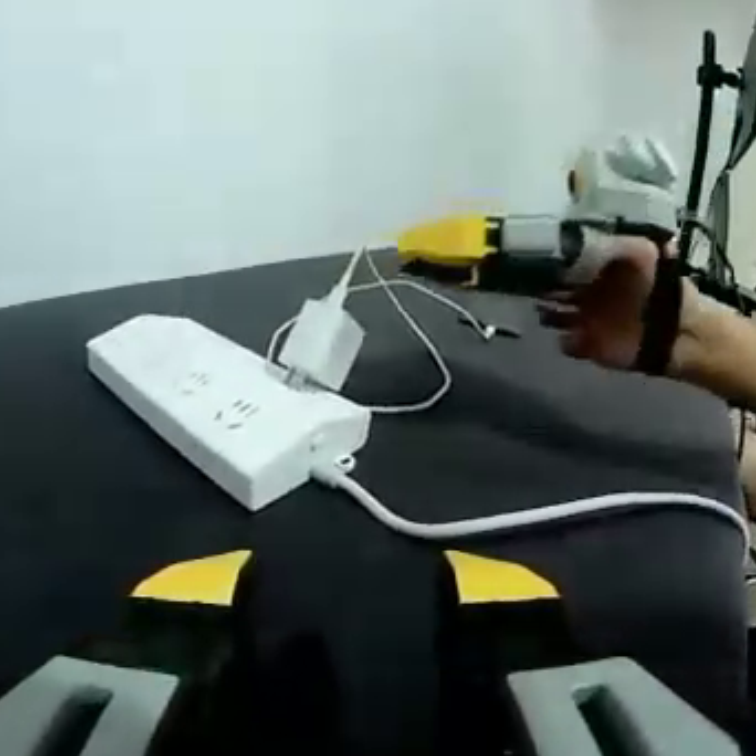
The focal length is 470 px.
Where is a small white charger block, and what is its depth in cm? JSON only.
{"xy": [328, 343], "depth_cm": 28.1}
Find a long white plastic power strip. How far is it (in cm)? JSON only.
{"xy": [213, 403], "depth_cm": 26.8}
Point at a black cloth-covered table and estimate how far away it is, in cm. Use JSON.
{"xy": [18, 480], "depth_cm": 21.7}
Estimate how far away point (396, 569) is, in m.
0.208
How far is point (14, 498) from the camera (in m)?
0.203
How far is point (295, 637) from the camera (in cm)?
16.5
